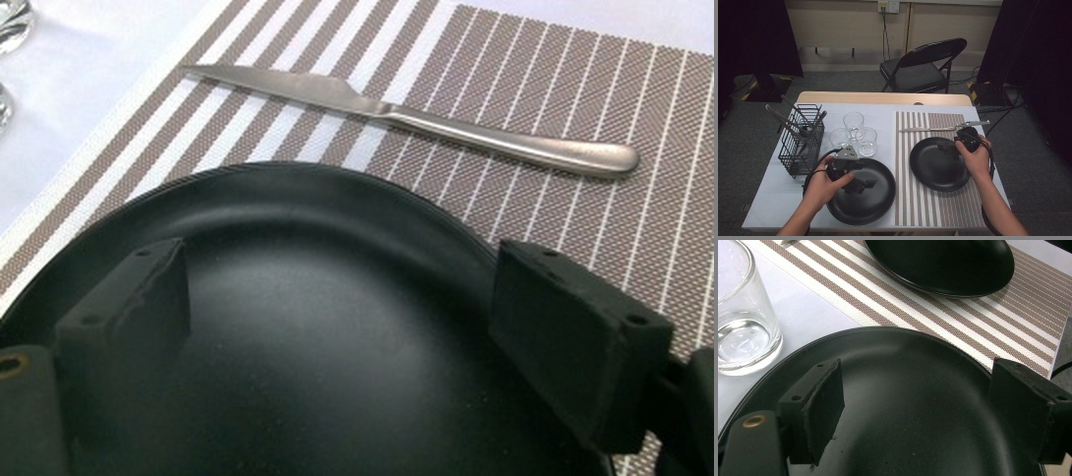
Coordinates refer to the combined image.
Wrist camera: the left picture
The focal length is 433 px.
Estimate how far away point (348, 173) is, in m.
0.173
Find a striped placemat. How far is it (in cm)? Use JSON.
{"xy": [518, 68], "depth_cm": 22.0}
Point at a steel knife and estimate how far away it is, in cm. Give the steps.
Position in the image: (419, 121)
Endpoints: (196, 65), (636, 167)
Apparent span = sqrt((636 - 196)**2 + (167 - 65)**2) = 452 px
Physical span ~ 22.5 cm
Distance from the camera = focal length * physical span / apparent span = 433 * 22.5 / 452 = 21.6 cm
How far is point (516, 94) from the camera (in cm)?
21.3
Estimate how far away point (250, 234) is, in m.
0.183
